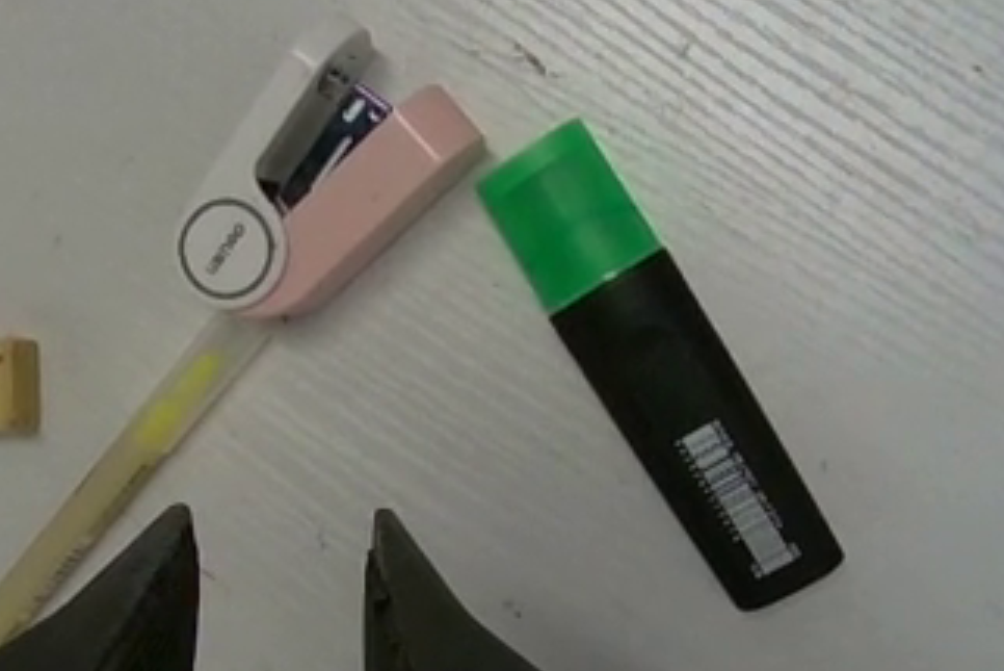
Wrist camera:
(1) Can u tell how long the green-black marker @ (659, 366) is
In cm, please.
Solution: 10.5 cm
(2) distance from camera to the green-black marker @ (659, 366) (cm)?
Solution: 24.5 cm
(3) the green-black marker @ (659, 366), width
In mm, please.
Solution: 27 mm
